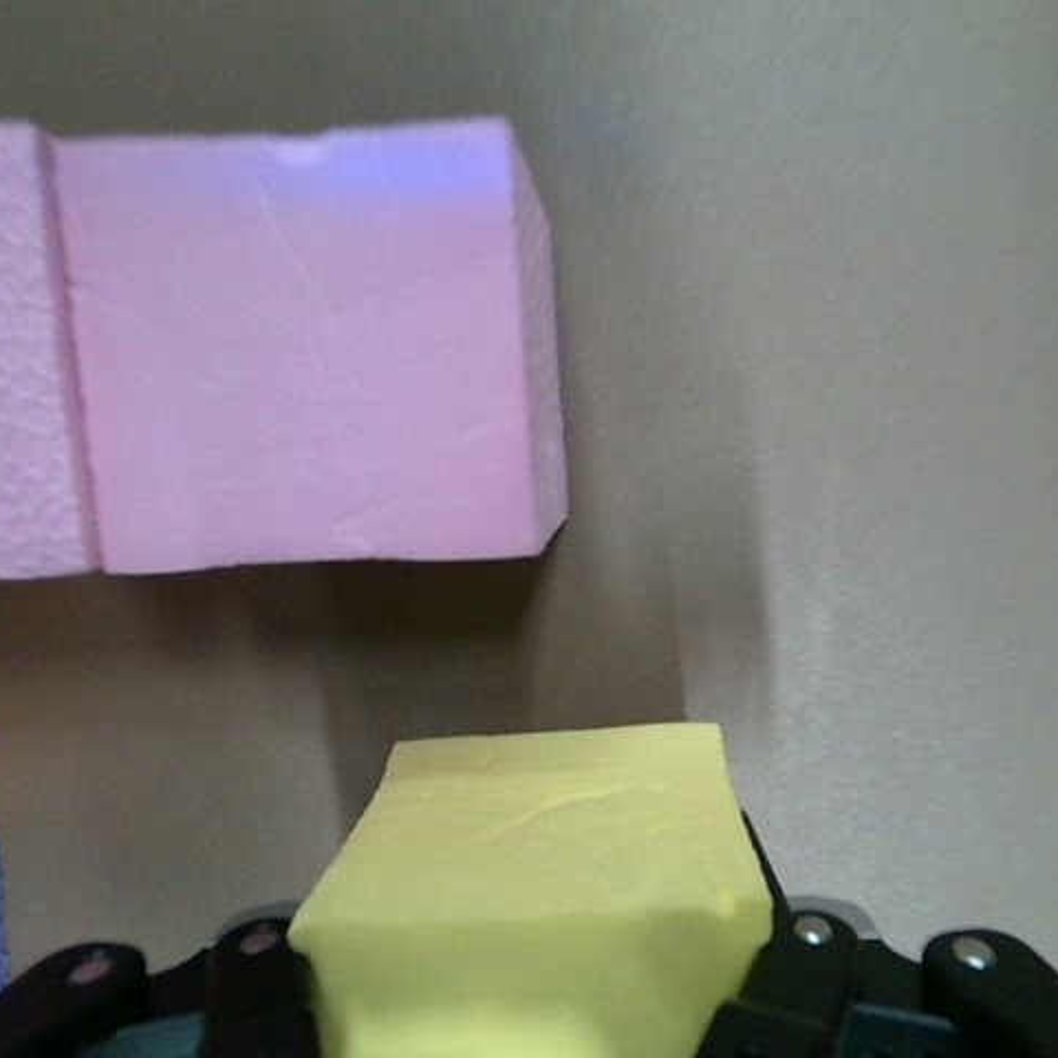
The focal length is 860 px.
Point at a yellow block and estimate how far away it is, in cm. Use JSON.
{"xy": [534, 893], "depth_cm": 11.1}
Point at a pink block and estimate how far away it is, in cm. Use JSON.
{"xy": [314, 318], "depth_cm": 11.7}
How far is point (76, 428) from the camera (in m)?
0.116
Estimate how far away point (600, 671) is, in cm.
18.3
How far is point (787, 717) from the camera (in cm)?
18.4
